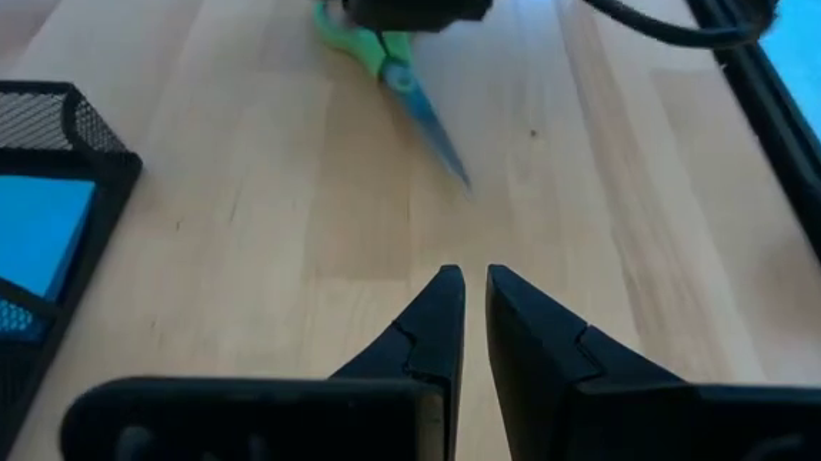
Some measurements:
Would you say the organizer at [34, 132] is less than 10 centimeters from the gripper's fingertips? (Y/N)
N
